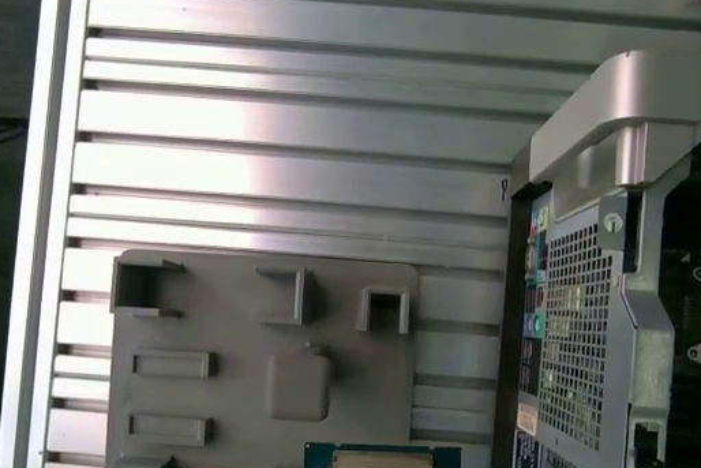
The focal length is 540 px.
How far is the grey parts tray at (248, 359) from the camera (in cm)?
39.1
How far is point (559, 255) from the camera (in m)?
0.32
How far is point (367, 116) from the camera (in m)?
0.40
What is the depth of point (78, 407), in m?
0.40
